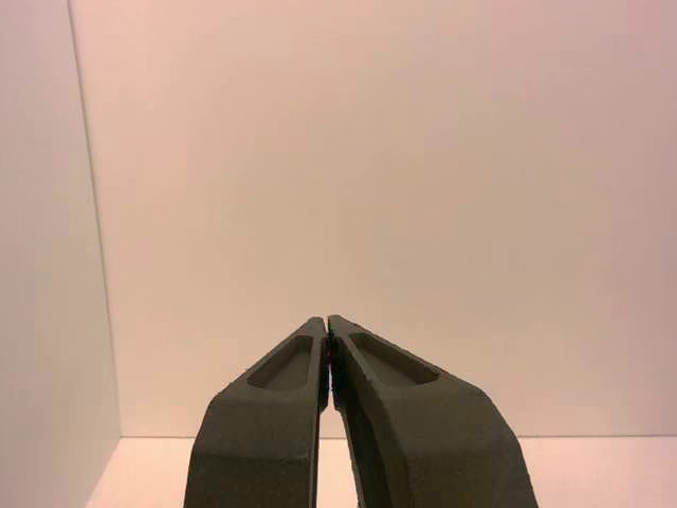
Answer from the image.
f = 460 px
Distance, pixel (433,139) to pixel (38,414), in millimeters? 527 millimeters
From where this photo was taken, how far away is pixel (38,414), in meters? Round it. 0.44 meters
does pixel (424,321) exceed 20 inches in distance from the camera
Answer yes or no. yes
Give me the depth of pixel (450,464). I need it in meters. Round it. 0.07 meters
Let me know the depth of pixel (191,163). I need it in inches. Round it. 21 inches
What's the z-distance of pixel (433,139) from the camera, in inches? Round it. 22 inches
